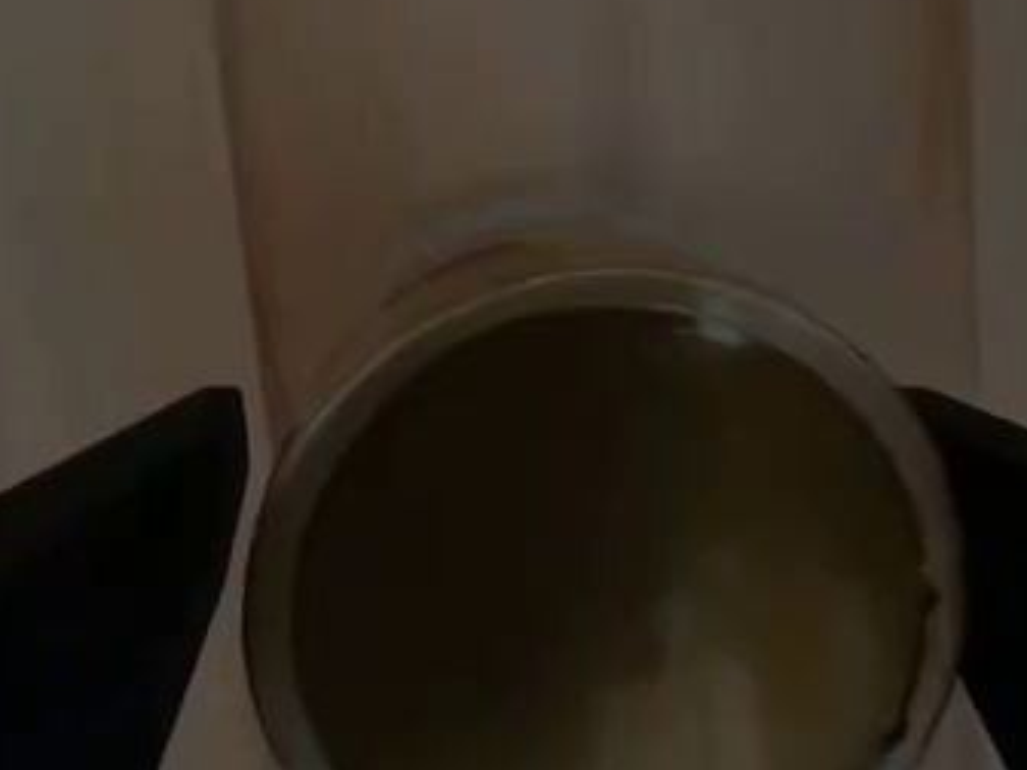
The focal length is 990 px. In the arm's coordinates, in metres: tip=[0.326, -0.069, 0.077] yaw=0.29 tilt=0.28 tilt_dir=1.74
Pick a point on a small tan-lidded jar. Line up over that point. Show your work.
Small tan-lidded jar: pixel (603, 533)
Going straight down, the gripper lands at: (574, 439)
Error right in the image: about 0.000 m
Error up in the image: about -0.003 m
Image right, in the arm's axes = (cos(yaw), sin(yaw)) = (cos(0.29), sin(0.29)) = (0.958, 0.286)
Image up, in the arm's axes = (-sin(yaw), cos(yaw)) = (-0.286, 0.958)
Move = error right * image right + error up * image up = 0.000 * (0.958, 0.286) + (-0.003) * (-0.286, 0.958) = (0.001, -0.003) m
Target = tip + move = (0.326, -0.069) + (0.001, -0.003) = (0.327, -0.072) m
Distance to move = sqrt(0.001^2 + (-0.003)^2) = 0.003 m
Lined up before moving (within 0.02 m)? 0.003 < 0.02, so yes
